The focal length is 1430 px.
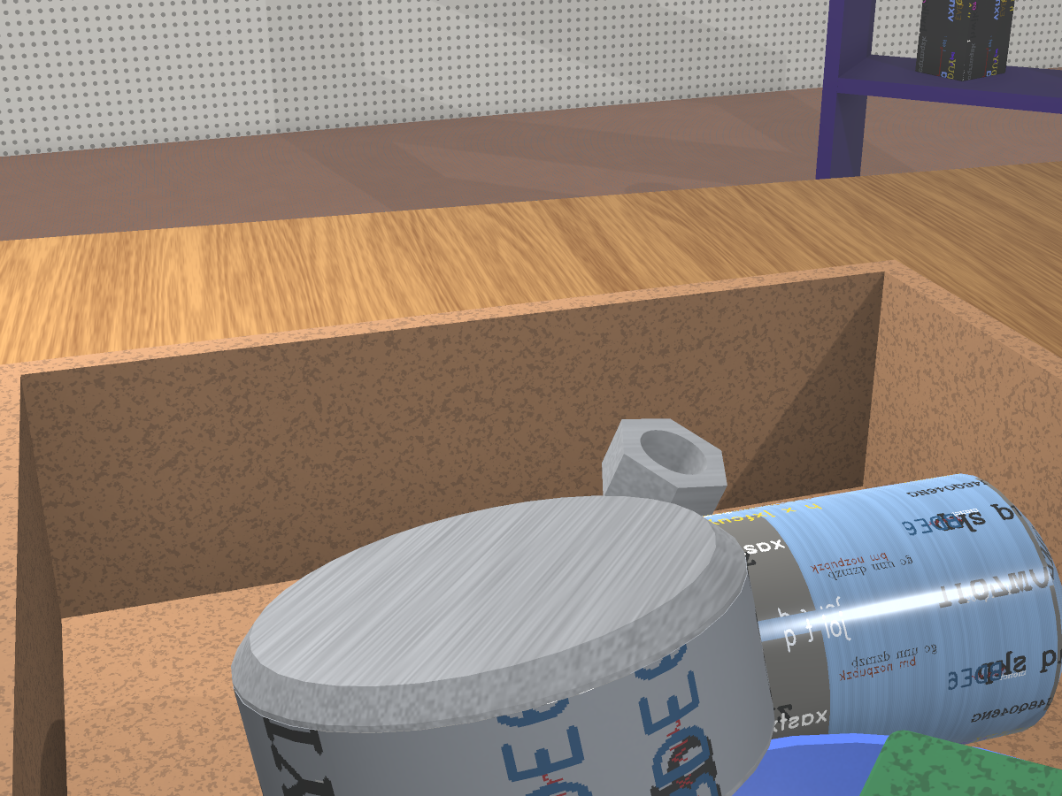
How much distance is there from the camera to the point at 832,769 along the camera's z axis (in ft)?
0.94

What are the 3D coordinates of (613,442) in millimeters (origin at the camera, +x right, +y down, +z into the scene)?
(20, 11, 341)

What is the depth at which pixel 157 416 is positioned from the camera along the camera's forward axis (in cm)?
37.3

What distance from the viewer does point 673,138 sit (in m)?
3.50

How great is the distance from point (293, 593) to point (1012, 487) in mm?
212

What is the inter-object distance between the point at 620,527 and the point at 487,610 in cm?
3.5

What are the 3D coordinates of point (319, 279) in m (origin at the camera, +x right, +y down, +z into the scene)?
(-0.095, -0.053, 0.647)

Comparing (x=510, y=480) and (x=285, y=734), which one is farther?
(x=510, y=480)

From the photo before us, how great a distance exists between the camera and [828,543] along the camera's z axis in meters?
0.30

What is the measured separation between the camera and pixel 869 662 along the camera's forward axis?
0.966 ft

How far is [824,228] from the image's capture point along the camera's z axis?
0.71 m

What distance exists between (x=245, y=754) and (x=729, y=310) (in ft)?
0.60

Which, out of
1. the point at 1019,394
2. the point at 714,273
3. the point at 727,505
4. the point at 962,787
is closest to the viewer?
the point at 962,787

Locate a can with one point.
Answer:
[515, 660]

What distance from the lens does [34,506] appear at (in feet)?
1.12

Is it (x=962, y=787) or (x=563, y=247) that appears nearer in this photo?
(x=962, y=787)

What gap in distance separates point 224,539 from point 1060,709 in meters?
0.22

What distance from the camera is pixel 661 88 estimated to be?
151.81 inches
